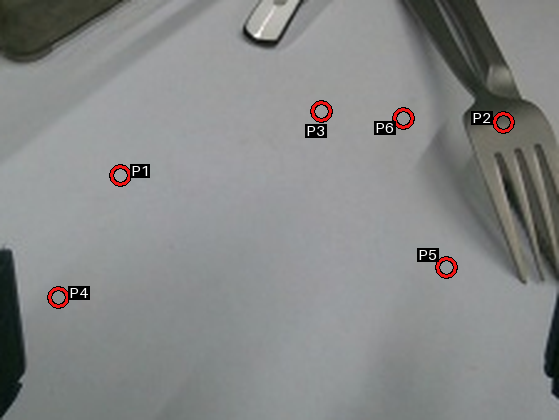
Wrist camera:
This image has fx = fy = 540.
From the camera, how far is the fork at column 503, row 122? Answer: approximately 17.5 cm
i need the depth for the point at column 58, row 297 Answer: approximately 14.4 cm
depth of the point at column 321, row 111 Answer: approximately 21.0 cm
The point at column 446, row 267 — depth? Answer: approximately 16.8 cm
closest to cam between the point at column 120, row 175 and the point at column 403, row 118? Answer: the point at column 120, row 175
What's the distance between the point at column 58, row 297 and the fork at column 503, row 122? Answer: approximately 14.4 cm
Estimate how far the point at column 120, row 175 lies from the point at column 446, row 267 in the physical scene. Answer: approximately 10.8 cm
